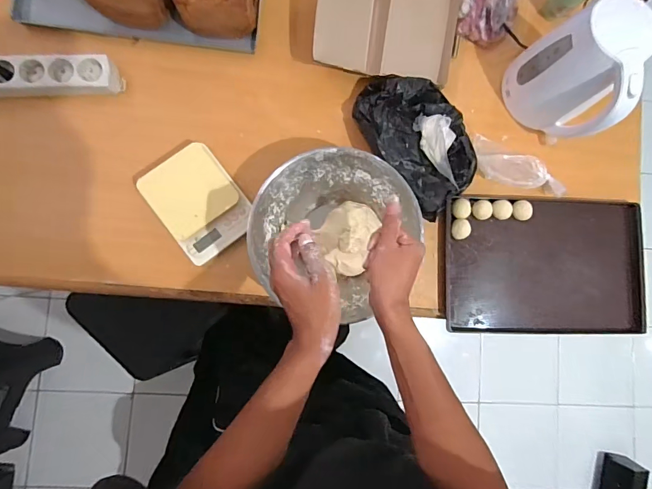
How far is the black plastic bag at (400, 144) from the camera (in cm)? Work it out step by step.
Opposite edges: (371, 77), (462, 192)
Actual size: about 25.0 cm
Size in pixels = sqrt((462 - 371)^2 + (192 - 77)^2) = 147 px
Focal length: about 390 px
Distance = focal length * actual size / size in pixels = 390 * 25.0 / 147 = 66.3 cm
